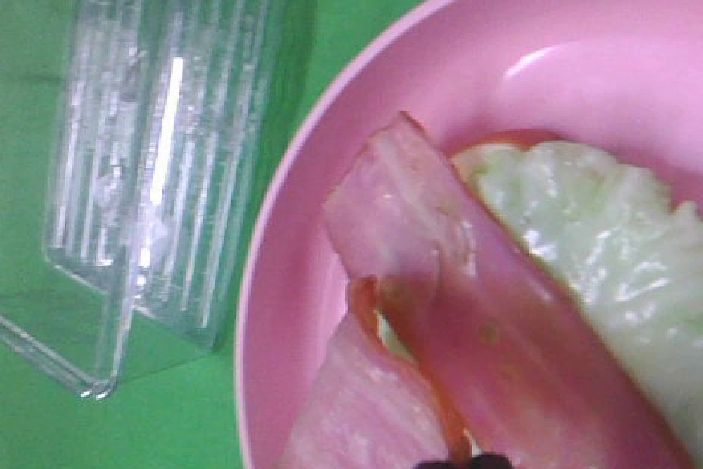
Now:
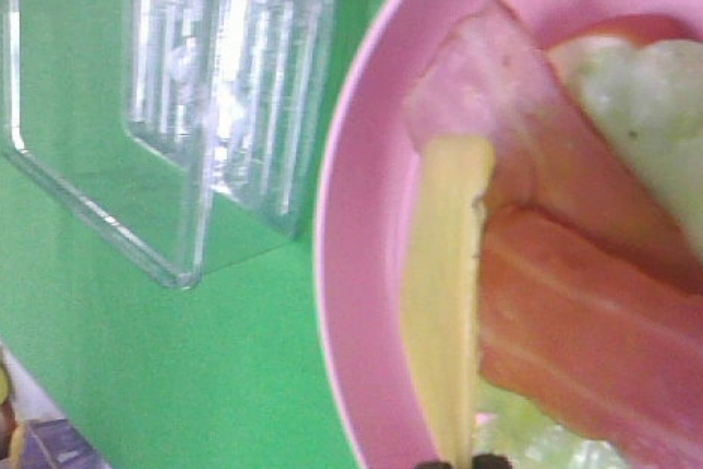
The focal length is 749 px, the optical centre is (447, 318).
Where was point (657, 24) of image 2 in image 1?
[540, 134]
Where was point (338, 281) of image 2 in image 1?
[258, 380]
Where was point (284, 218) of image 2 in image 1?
[204, 331]
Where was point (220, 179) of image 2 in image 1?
[139, 300]
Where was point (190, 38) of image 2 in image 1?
[116, 167]
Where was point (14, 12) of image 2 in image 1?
out of view
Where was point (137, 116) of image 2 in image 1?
[57, 243]
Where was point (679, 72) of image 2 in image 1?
[560, 167]
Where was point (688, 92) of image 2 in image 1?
[569, 183]
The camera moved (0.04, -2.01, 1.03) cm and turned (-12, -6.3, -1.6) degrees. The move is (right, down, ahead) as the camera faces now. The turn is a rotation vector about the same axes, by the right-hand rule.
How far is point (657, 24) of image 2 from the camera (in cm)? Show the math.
Same point in image 1: (540, 134)
Lens distortion: small
Without the rotation = (540, 134) rotated by (12, 6.3, 1.6) degrees = (644, -46)
Shift in y = -46 - 24 = -70 px
Pixels from centre = -46 - 318 = -364 px
Depth = (focal length * move down - pixels from centre * move ahead) / shift = (749 * (-2.01) - (-364) * 1.03) / (-70) = (-1505.49 - (-374.92)) / (-70) = -1130.57 / (-70) = 16.2 cm
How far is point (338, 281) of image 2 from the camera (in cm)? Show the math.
Same point in image 1: (258, 380)
Lens distortion: small
Without the rotation = (258, 380) rotated by (12, 6.3, 1.6) degrees = (344, 219)
Shift in y = 219 - 281 = -62 px
Pixels from centre = 219 - 318 = -99 px
Depth = (focal length * move down - pixels from centre * move ahead) / shift = (749 * (-2.01) - (-99) * 1.03) / (-62) = (-1505.49 - (-101.97)) / (-62) = -1403.52 / (-62) = 22.6 cm
